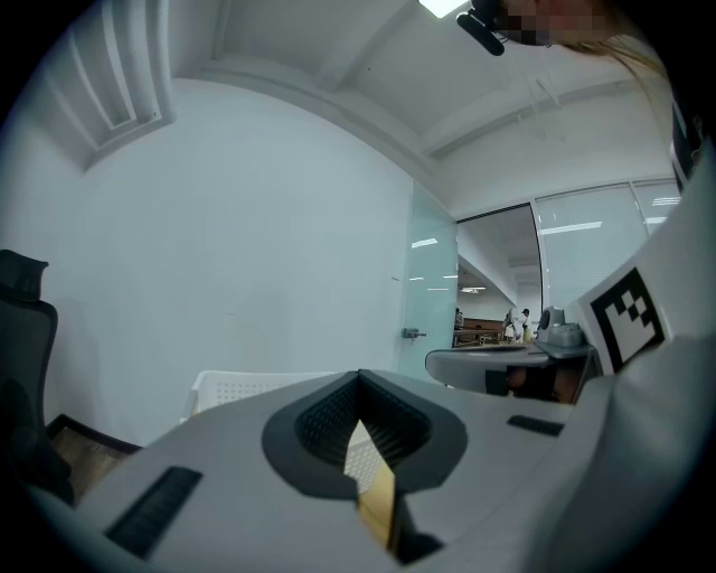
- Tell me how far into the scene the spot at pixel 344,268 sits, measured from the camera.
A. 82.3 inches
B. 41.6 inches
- B.
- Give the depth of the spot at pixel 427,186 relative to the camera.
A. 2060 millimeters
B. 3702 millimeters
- A.
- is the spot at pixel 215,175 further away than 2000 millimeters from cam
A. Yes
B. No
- B.
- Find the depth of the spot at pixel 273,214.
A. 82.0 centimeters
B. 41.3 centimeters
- A.
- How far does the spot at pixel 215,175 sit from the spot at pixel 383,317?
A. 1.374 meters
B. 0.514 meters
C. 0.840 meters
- A.
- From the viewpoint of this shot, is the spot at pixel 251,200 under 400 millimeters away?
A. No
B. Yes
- A.
